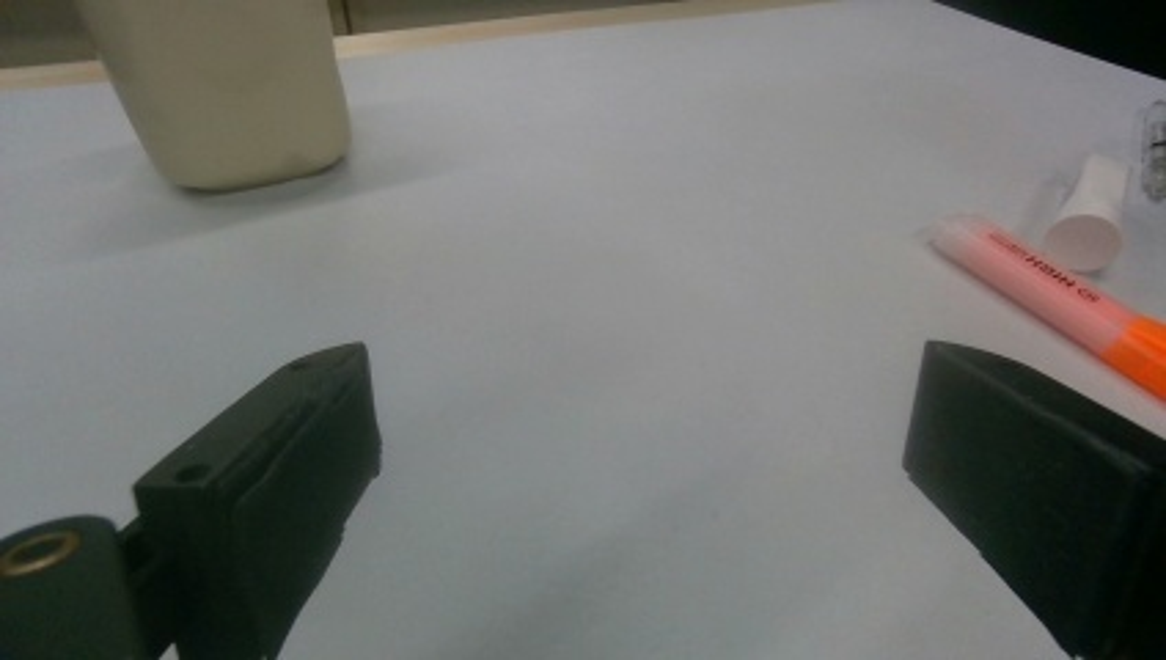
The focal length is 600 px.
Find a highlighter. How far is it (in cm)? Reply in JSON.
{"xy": [1060, 295], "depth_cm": 23.2}
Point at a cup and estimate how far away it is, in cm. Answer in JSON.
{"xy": [226, 92], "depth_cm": 23.5}
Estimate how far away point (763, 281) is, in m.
0.245
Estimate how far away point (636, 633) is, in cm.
14.4
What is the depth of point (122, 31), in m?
0.212
